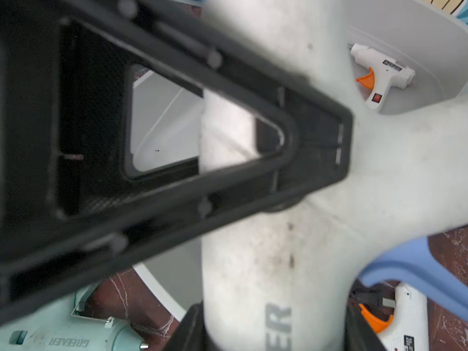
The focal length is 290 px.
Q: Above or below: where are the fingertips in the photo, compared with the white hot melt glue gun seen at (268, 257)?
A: below
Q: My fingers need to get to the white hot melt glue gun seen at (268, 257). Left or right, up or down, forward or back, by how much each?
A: left by 0 cm, up by 4 cm, back by 1 cm
